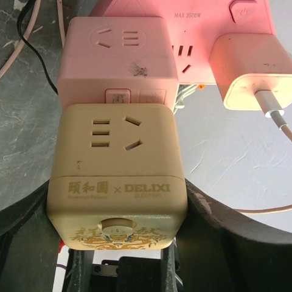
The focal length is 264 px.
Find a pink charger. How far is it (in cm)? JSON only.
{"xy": [257, 70], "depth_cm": 14.1}
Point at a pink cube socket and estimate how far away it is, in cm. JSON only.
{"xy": [120, 54], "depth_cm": 12.6}
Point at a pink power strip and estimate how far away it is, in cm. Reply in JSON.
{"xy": [199, 18], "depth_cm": 15.6}
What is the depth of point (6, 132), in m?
0.206
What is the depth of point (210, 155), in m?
0.728
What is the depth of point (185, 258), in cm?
10.8
